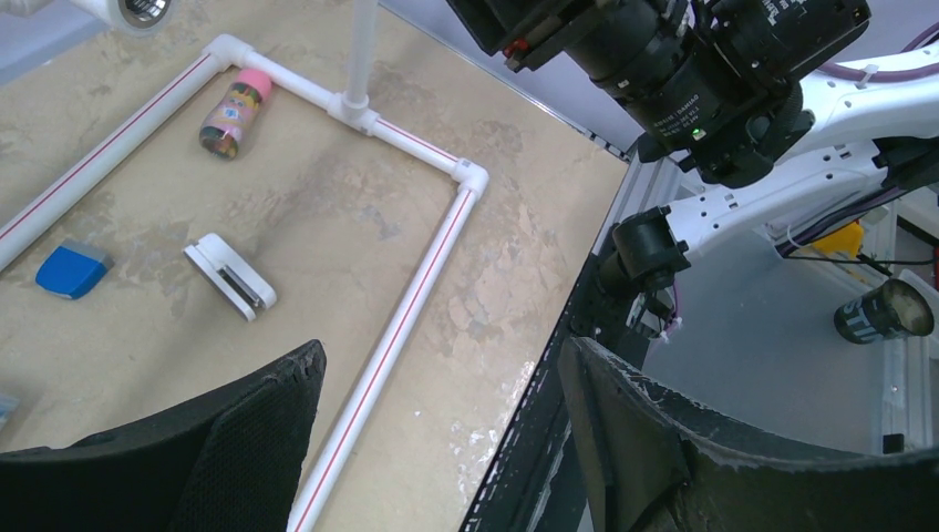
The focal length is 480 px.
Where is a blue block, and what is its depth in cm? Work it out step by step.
Pixel: (80, 263)
Edges: (54, 251), (91, 287)
Size in pixels = √((91 − 54)² + (287 − 251)²) = 52 px
Physical size ≈ 5.0 cm
Distance = focal length × physical size ÷ size in pixels = 480 × 5.0 ÷ 52 = 46.2 cm
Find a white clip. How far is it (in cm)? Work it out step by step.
Pixel: (233, 276)
Edges: (199, 240), (264, 309)
Size in pixels = √((264 − 199)² + (309 − 240)²) = 95 px
Physical size ≈ 9.9 cm
Distance = focal length × physical size ÷ size in pixels = 480 × 9.9 ÷ 95 = 50.0 cm
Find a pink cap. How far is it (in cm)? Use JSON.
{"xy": [253, 77], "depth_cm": 60.0}
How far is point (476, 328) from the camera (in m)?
0.58
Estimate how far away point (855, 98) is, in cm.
33.8
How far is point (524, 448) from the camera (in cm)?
53.4
